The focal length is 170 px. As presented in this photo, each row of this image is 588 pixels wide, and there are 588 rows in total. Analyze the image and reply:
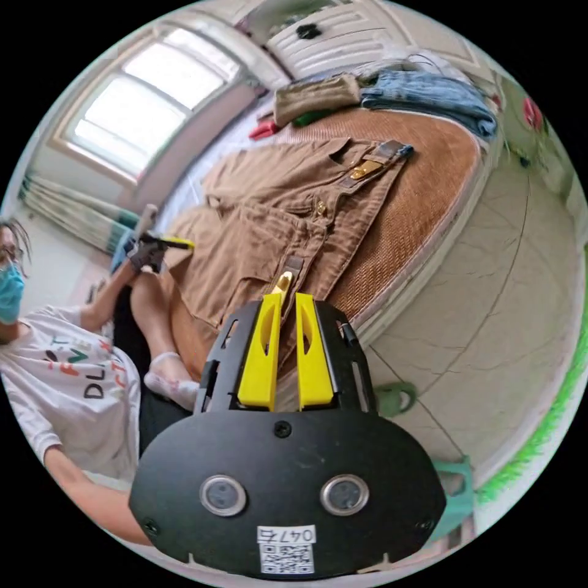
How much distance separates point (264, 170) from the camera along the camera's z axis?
0.568 metres

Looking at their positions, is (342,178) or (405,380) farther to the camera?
(405,380)

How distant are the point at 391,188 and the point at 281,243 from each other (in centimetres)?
26.9

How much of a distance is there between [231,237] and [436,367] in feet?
3.514

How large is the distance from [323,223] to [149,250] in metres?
0.764

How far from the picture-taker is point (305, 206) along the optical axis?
0.360m

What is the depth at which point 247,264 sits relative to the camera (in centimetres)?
39.4

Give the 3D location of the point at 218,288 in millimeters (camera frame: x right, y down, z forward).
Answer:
(-211, -27, 438)

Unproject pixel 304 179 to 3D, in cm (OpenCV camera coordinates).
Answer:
(2.2, -31.8, 39.7)

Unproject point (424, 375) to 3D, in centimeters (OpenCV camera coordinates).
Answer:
(65.2, 39.1, 68.8)

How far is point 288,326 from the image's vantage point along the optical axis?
0.313 meters

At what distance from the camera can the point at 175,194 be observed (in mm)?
1555

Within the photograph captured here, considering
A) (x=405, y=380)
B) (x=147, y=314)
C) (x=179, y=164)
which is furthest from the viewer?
(x=179, y=164)

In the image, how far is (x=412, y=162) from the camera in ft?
0.900

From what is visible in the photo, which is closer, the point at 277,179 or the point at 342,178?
the point at 342,178

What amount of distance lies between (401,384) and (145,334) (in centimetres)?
120.5

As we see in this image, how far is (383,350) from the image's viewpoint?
0.828m

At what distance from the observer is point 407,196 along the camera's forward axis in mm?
271

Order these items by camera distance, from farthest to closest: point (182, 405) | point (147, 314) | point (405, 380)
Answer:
point (405, 380), point (147, 314), point (182, 405)

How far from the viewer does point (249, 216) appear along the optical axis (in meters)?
0.441

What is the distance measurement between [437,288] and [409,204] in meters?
0.743

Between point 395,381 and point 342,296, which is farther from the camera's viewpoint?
point 395,381

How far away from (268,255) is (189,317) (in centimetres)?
35.6
